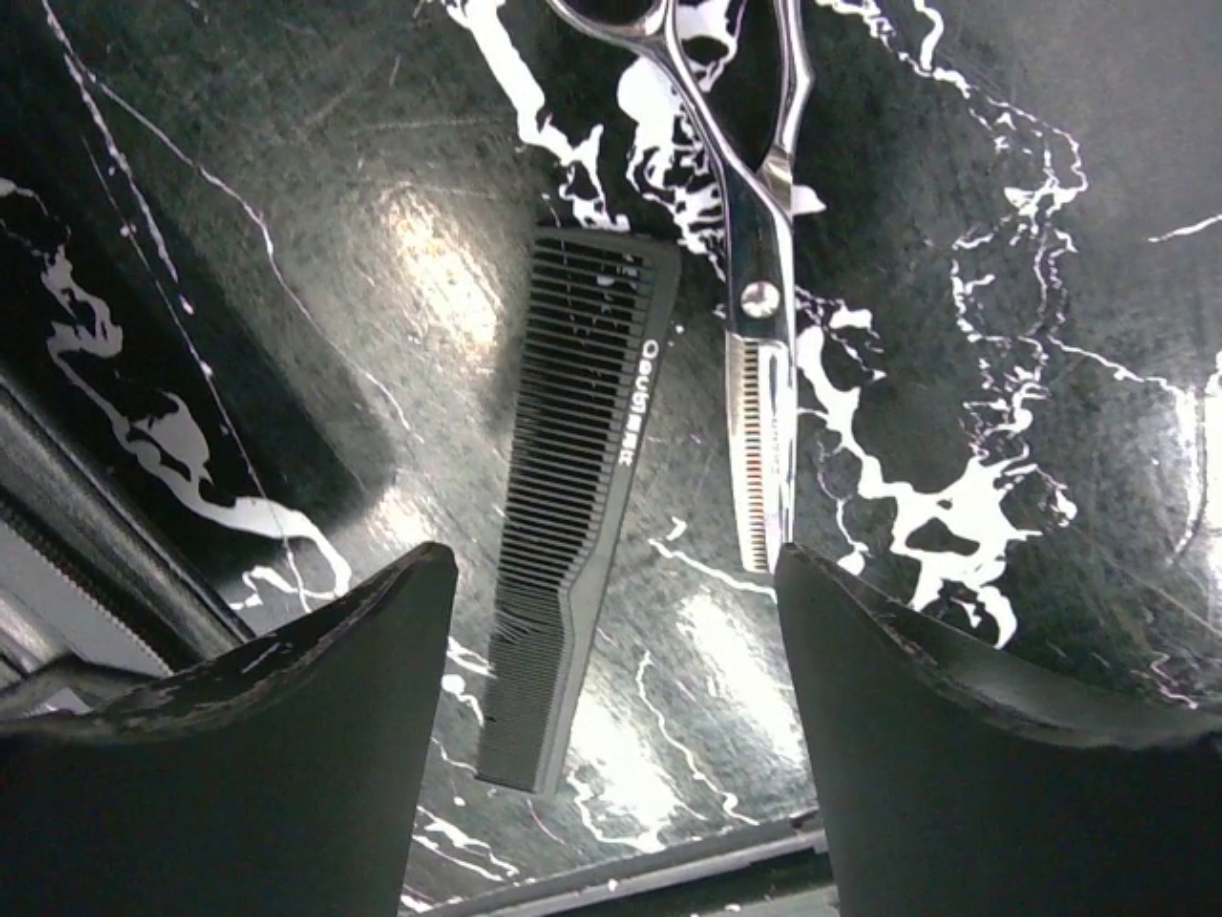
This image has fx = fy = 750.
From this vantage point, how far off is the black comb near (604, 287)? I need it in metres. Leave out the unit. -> 0.147
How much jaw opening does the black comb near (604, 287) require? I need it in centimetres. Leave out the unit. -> 2.8
